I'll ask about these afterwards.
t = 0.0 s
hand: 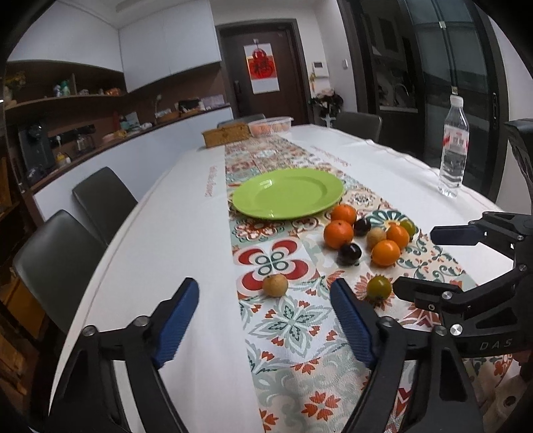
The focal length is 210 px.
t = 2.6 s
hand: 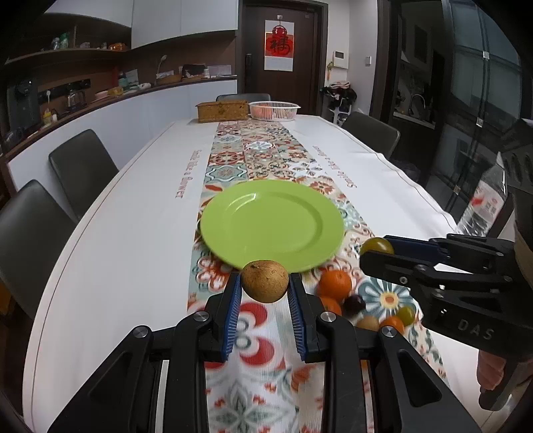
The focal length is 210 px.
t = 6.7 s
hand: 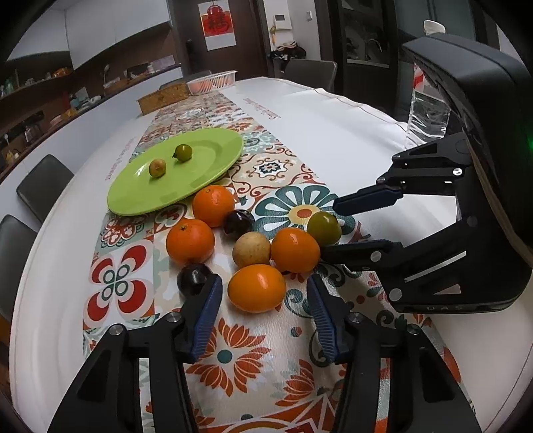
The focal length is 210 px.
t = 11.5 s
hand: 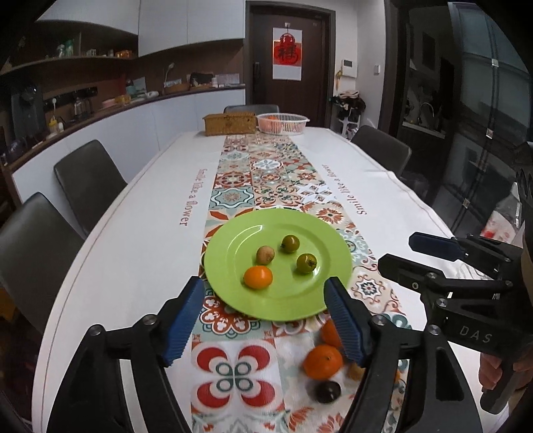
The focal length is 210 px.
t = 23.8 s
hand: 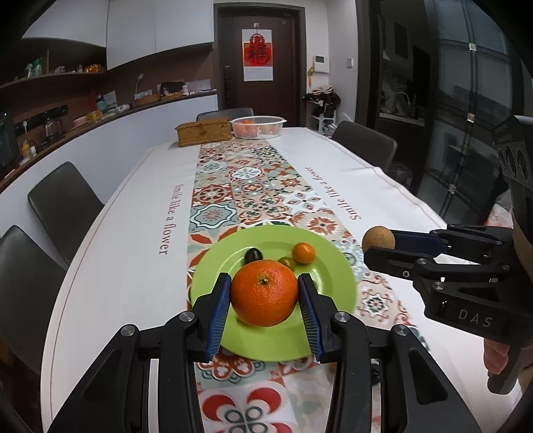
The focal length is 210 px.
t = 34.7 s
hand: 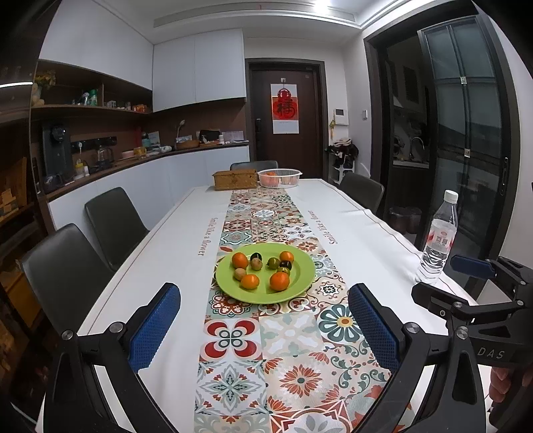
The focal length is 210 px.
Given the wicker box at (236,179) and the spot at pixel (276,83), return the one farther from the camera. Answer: the spot at pixel (276,83)
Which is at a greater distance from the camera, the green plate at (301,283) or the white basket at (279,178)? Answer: the white basket
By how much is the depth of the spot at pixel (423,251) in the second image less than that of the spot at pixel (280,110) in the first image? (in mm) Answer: 2148 mm
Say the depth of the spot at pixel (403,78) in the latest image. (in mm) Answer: 1623 mm
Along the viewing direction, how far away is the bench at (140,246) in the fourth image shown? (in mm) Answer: 329 mm
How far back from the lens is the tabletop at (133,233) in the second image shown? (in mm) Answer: 302 mm
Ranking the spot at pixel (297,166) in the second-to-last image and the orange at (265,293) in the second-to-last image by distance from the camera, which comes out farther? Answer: the spot at pixel (297,166) in the second-to-last image
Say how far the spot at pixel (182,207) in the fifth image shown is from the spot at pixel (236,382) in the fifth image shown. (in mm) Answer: 374 mm
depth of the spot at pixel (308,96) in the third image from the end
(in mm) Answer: 2001 mm
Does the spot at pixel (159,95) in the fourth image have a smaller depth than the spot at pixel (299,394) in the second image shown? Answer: no
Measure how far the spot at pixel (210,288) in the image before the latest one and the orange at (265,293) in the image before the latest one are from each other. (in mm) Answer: 174 mm
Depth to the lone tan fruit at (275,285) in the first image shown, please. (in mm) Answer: 206 mm
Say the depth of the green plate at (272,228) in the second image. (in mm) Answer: 310 mm
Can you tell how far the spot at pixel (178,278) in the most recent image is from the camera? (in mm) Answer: 445 mm
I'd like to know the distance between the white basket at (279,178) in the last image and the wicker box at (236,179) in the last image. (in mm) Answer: 250 mm
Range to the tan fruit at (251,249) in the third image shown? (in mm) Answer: 138 mm
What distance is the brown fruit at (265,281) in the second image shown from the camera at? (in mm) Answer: 108 mm
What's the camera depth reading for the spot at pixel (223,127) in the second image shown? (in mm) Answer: 808 mm
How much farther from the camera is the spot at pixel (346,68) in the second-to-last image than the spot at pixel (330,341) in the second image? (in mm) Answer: 1377 mm
